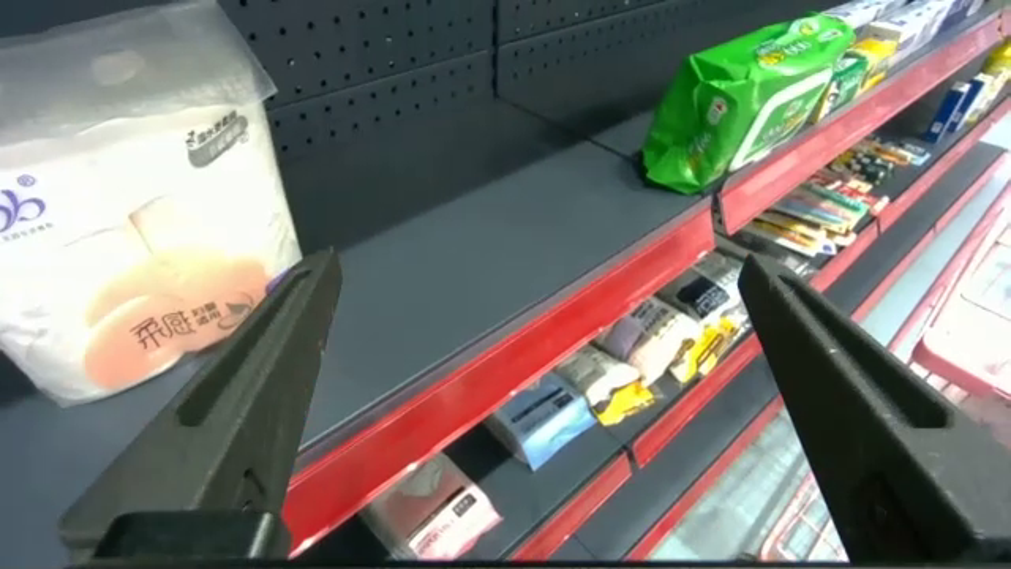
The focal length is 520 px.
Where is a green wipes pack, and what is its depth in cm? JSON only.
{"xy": [759, 95], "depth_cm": 39.4}
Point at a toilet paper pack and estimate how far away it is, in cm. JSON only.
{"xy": [136, 237], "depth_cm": 27.8}
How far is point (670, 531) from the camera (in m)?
1.15
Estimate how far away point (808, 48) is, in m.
0.44
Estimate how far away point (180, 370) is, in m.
0.34
